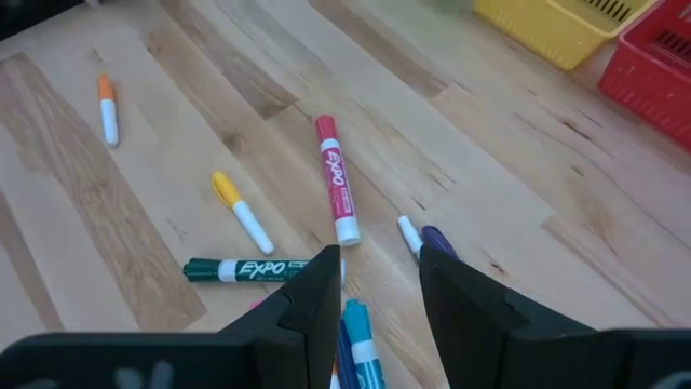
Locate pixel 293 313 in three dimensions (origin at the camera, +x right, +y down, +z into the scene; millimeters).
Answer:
(-10, 21, 64)

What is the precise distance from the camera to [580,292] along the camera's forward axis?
0.260 meters

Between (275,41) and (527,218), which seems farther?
(275,41)

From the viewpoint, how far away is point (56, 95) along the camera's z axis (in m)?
0.355

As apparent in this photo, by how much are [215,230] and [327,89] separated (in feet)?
0.566

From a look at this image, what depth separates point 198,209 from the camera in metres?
0.298

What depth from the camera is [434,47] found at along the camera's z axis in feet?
1.207

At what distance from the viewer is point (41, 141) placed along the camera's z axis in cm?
33.2

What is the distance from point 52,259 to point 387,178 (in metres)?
0.284

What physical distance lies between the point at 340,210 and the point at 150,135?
0.663 ft

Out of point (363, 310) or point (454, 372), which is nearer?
point (454, 372)

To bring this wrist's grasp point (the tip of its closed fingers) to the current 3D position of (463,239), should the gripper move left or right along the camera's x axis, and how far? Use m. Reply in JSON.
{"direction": "right", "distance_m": 0.084}

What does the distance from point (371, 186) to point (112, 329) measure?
0.748 ft

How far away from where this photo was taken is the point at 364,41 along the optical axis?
0.374m

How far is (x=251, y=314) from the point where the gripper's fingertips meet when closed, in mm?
53

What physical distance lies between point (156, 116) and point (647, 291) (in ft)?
1.460

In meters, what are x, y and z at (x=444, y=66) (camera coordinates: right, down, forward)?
(0.100, -0.133, 0.356)

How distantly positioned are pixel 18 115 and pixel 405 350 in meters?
0.426

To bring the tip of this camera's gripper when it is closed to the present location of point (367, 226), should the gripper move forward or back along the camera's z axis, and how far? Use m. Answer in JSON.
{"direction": "forward", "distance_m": 0.178}

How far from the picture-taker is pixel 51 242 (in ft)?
0.947

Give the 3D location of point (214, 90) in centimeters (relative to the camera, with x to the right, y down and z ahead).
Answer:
(-13.3, -10.7, 35.2)

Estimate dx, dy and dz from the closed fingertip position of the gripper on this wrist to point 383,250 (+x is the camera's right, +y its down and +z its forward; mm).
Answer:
(19, 24, 169)

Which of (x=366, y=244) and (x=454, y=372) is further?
(x=366, y=244)

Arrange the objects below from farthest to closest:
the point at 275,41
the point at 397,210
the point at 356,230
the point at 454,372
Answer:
the point at 275,41, the point at 397,210, the point at 356,230, the point at 454,372

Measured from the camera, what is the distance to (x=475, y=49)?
0.365m

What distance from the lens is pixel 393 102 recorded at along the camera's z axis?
339 millimetres

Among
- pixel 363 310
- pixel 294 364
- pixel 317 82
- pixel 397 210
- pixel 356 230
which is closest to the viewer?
pixel 294 364
